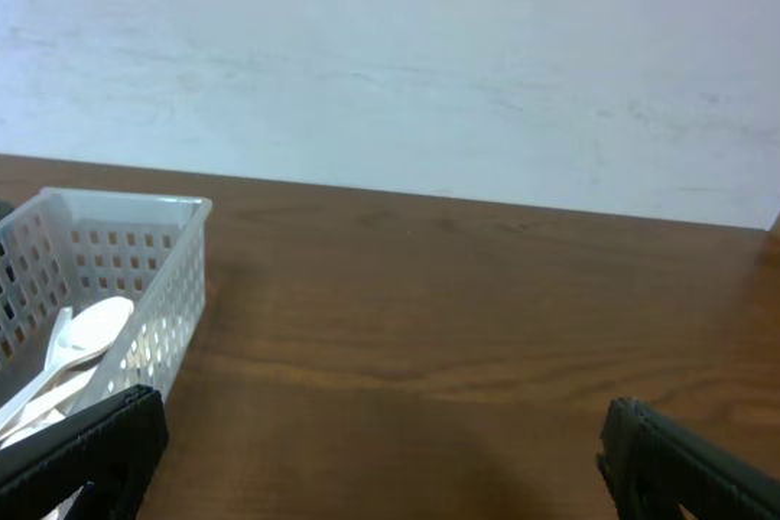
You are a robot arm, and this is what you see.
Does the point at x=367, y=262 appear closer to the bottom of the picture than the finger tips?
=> No.
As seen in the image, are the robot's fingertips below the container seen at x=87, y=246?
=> Yes.
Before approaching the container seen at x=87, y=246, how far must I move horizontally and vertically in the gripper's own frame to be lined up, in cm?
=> Left: 19.5 centimeters and down: 5.0 centimeters.
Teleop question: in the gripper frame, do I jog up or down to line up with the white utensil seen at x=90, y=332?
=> Down.
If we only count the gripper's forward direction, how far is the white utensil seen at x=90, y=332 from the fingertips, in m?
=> Approximately 0.153 meters.
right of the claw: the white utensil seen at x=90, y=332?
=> No.
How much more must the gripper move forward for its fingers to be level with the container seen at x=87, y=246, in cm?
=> Approximately 21.1 centimeters.
